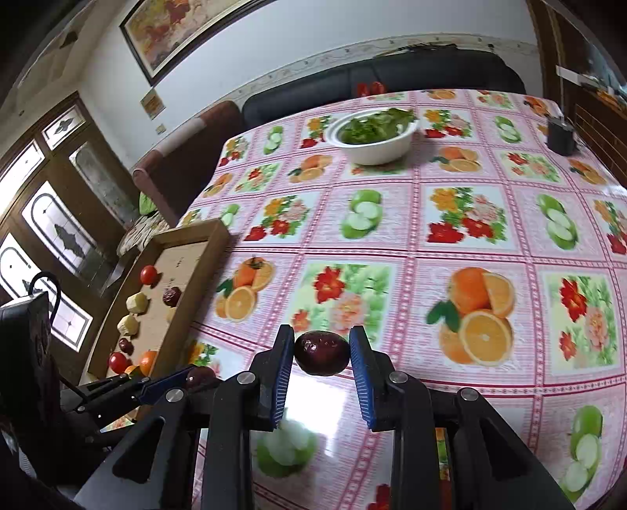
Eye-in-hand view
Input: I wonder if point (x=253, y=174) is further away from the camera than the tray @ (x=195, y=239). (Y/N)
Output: Y
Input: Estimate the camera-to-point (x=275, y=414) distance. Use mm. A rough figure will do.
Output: The depth is 70 mm.
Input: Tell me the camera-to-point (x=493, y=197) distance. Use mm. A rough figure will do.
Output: 224 mm or so.
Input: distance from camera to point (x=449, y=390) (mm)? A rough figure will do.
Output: 140 mm.
